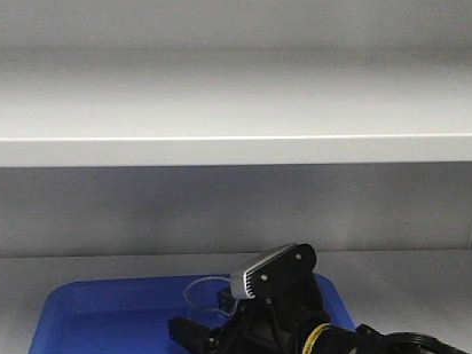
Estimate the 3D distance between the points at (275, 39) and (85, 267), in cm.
38.4
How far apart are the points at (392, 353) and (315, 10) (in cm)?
44.5
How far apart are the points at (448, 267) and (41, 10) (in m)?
0.616
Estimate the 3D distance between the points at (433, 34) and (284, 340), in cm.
46.5
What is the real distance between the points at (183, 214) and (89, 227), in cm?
13.1
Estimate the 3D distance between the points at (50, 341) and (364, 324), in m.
0.349
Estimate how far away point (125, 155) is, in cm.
36.1
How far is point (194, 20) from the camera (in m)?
0.675
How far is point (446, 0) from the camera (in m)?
0.680
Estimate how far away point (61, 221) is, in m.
0.774
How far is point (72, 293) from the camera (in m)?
0.650
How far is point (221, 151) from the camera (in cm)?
36.5
